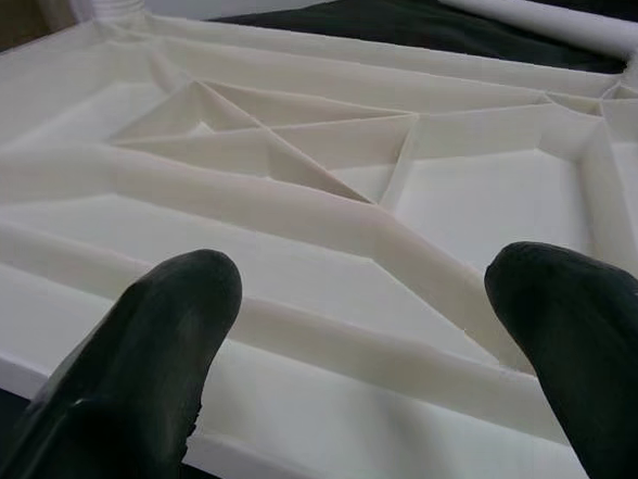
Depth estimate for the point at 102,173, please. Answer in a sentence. The image puts the point at 102,173 at a depth of 23.1 centimetres.
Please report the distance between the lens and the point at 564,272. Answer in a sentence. The point at 564,272 lies at roughly 7.5 centimetres from the camera.
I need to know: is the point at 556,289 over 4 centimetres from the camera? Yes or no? Yes.
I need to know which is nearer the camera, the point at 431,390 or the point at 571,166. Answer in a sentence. Of the point at 431,390 and the point at 571,166, the shallower in depth is the point at 431,390.
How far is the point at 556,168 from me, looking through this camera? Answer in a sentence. In camera coordinates, the point at 556,168 has a depth of 26.1 centimetres.
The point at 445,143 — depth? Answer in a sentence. As far as I can tell, the point at 445,143 is 27.0 centimetres from the camera.
